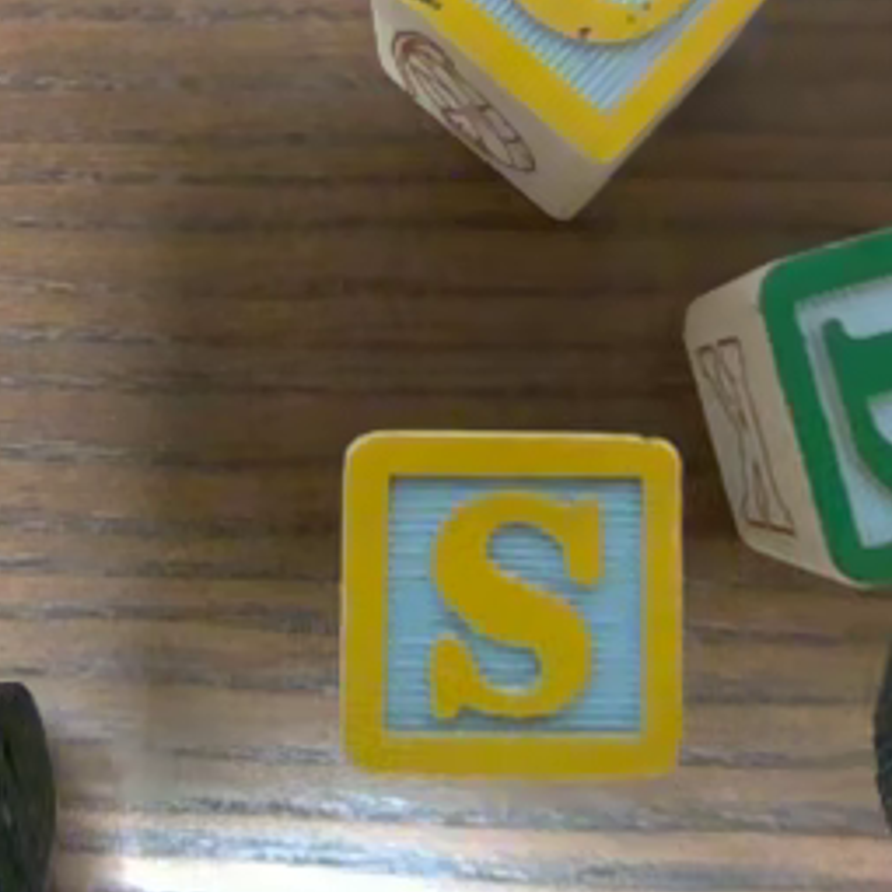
Input: What's the yellow cube @ 508,529's width?
Output: ~2.9 centimetres
Input: How far is the yellow cube @ 508,529 from me, looking through this camera?
Output: ~10.0 centimetres
